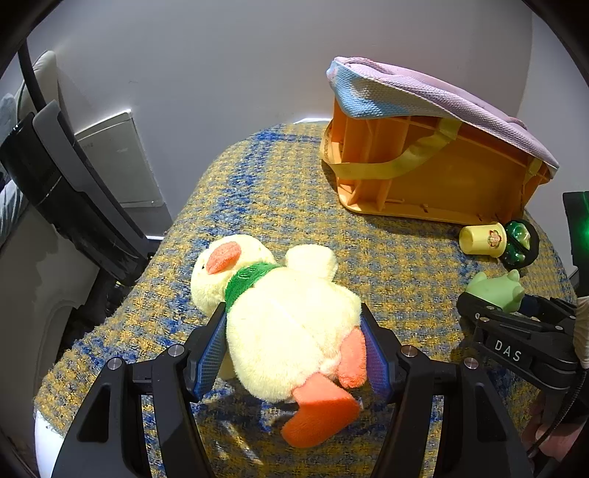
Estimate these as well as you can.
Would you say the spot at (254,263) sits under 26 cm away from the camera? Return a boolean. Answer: true
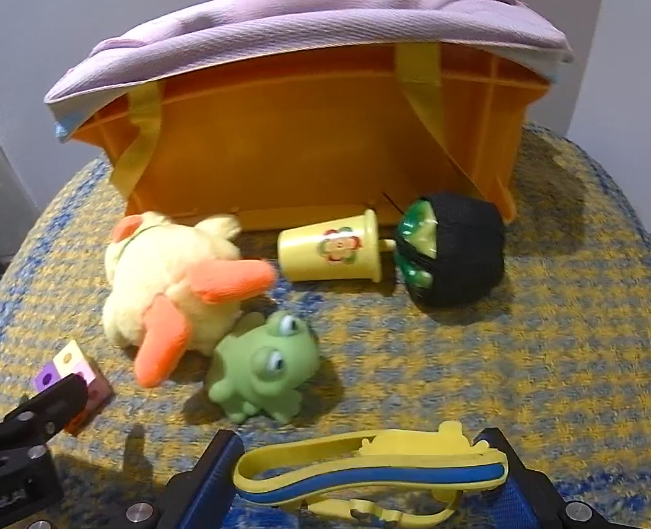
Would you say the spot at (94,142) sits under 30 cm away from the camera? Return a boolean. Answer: true
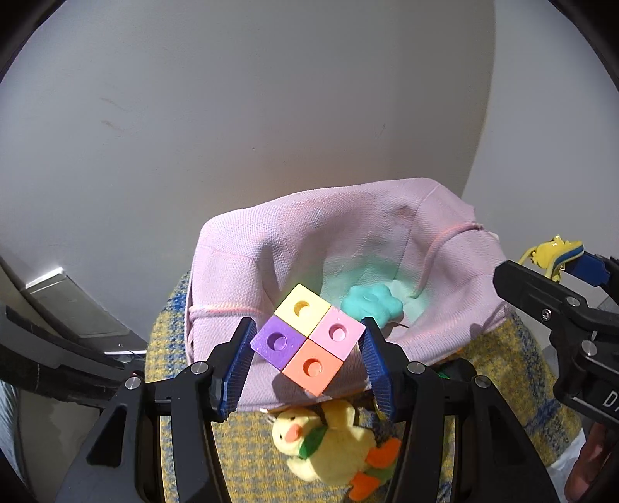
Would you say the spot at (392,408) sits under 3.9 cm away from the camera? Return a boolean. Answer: false
